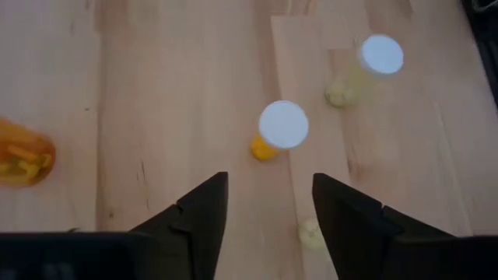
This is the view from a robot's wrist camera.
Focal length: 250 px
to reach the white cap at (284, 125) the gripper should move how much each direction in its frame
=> That's 0.8 cm to the right, 1.6 cm up and 3.8 cm forward.
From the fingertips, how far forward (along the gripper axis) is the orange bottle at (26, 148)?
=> About 5.7 cm, forward only.
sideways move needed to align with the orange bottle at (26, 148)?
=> Roughly 15.9 cm to the left.
